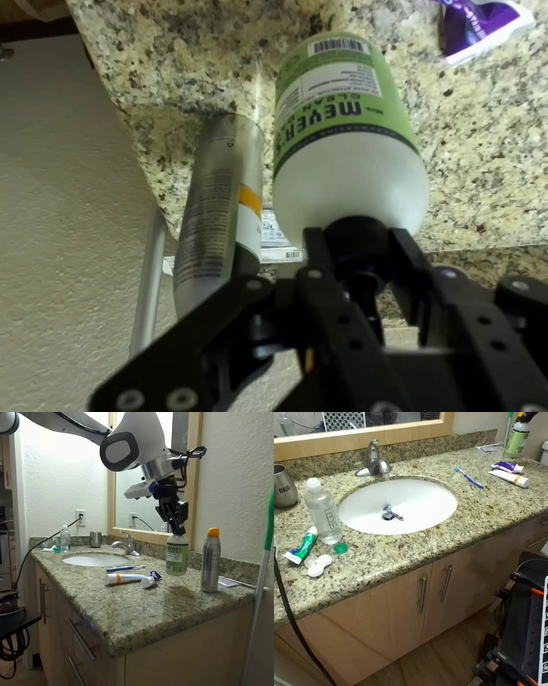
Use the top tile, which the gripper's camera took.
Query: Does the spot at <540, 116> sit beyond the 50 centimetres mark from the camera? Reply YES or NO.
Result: NO.
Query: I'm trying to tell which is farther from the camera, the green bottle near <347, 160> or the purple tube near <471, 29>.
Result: The purple tube.
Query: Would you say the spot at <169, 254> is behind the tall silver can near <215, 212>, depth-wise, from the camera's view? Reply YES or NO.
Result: YES.
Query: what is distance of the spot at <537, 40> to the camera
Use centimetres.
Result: Approx. 27.7 centimetres.
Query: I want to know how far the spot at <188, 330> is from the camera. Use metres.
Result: Approx. 0.100 metres.
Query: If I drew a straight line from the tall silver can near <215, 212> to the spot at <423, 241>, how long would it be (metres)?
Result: Approx. 0.251 metres.
